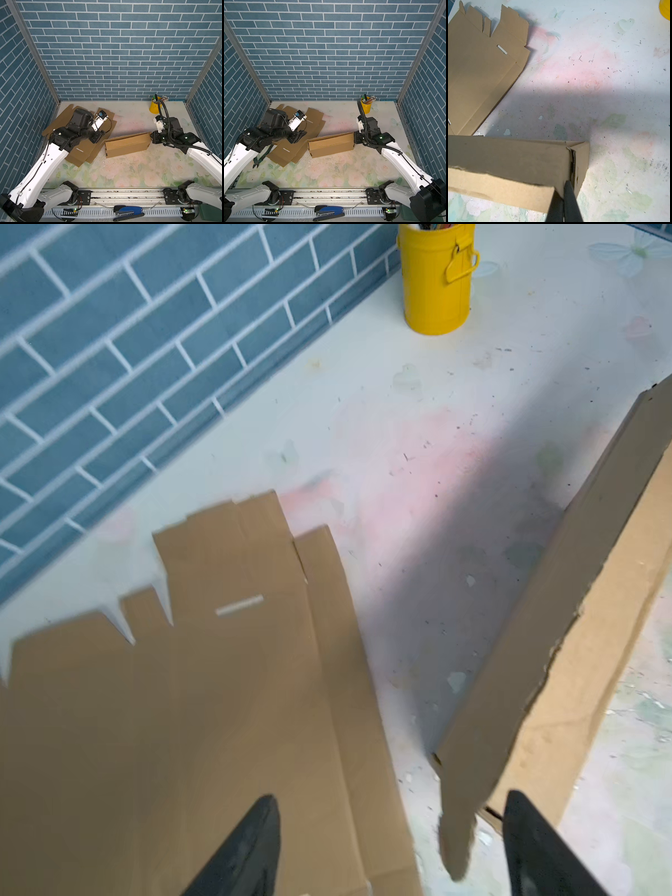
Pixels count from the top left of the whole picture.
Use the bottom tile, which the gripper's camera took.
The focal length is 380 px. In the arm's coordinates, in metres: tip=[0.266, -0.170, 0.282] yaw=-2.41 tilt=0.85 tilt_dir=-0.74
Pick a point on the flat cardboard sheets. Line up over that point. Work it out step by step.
Flat cardboard sheets: at (156, 719)
Spot straight below the gripper: (417, 768)
Gap right in the image ~ -0.274 m
Gap up in the image ~ 0.046 m
Image right, in the arm's axes = (cos(yaw), sin(yaw)) = (cos(-2.41), sin(-2.41)) = (-0.744, -0.668)
Image up, in the arm's axes = (-sin(yaw), cos(yaw)) = (0.668, -0.744)
Move = gap right * image right + gap up * image up = -0.274 * (-0.744, -0.668) + 0.046 * (0.668, -0.744) = (0.235, 0.149) m
New position = tip + move = (0.266, -0.170) + (0.235, 0.149) = (0.501, -0.021) m
Distance to move = sqrt(0.235**2 + 0.149**2) = 0.278 m
Lined up before moving (within 0.02 m)? 0.278 >= 0.02, so no
